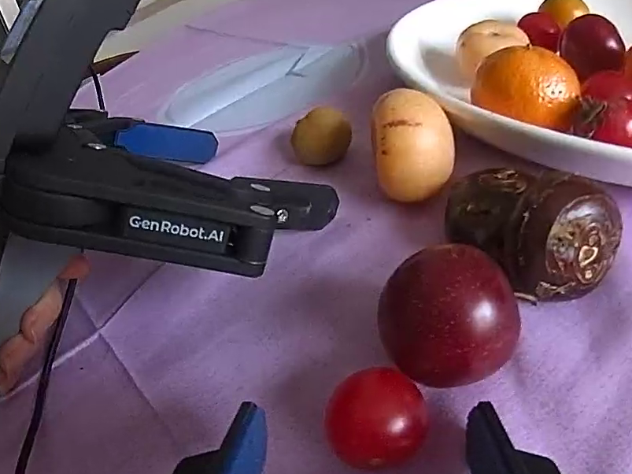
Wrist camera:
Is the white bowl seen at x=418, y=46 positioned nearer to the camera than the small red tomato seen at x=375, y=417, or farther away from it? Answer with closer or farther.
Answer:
farther
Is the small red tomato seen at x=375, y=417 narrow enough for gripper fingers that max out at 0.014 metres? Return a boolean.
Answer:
False
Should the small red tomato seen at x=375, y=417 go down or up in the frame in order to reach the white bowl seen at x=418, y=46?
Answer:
up
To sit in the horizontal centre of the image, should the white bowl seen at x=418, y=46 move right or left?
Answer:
left
